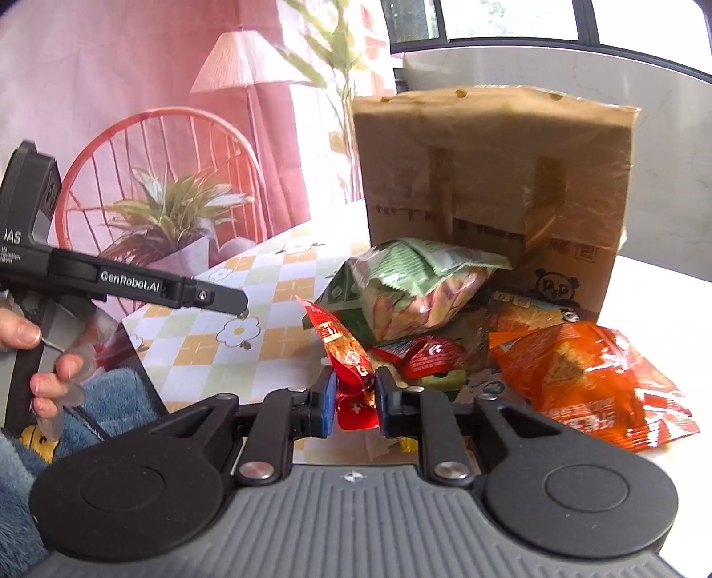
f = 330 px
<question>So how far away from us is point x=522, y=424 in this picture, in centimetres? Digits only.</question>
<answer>7.2</answer>
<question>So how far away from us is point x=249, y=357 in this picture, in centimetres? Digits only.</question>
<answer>33.8</answer>
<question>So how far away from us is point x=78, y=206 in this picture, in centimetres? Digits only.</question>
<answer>36.4</answer>
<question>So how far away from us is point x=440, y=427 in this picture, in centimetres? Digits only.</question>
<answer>7.3</answer>
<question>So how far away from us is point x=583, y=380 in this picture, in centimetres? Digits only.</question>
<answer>14.0</answer>
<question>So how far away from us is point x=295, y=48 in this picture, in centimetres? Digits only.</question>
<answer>56.2</answer>
